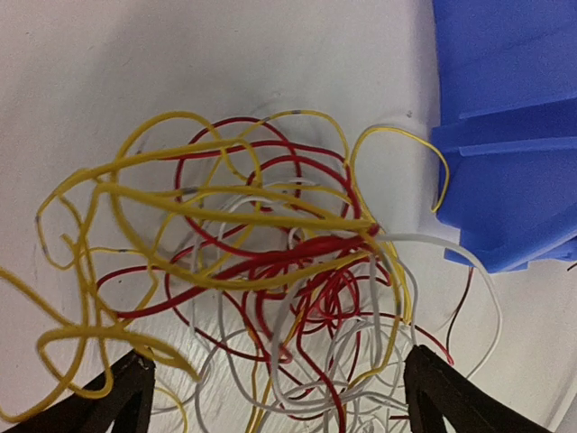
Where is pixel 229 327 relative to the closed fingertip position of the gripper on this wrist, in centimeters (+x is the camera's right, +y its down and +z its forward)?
(-2.4, 0.3, 4.8)

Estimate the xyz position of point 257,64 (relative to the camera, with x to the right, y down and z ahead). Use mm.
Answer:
(-11, -70, 135)

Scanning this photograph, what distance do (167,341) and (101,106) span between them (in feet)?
0.373

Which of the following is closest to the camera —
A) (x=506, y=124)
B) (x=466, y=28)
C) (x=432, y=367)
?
(x=432, y=367)

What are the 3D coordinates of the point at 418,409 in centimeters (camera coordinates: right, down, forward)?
(4.5, 6.4, 7.8)

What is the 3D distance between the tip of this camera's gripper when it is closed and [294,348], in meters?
0.061

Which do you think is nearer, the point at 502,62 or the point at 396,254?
the point at 502,62

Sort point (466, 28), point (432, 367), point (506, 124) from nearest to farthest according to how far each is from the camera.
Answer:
point (432, 367), point (506, 124), point (466, 28)

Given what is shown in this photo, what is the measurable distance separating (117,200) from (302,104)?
9.7cm

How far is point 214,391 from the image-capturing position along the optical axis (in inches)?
5.56

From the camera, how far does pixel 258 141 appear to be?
13.8 cm

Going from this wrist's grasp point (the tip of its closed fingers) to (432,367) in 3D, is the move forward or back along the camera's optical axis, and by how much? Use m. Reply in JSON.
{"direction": "back", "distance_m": 0.018}

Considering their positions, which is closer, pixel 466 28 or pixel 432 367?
pixel 432 367

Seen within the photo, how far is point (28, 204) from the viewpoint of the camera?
0.109 metres

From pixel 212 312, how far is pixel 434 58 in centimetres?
20.0

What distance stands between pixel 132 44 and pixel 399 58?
0.146 metres

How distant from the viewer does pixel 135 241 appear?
0.411ft

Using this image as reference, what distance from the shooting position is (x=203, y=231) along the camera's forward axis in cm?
13.1

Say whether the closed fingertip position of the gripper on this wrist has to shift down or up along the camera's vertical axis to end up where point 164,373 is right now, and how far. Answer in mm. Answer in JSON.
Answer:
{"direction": "down", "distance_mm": 29}

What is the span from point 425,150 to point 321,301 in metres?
0.106

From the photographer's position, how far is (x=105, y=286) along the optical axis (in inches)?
4.84

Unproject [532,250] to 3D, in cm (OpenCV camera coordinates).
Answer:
(10.5, 1.6, 9.7)

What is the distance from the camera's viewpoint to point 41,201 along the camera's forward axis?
0.111 m

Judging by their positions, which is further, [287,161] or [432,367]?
[287,161]

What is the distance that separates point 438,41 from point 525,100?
92mm

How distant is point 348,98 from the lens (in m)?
0.150

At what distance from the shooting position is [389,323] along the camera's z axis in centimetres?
16.7
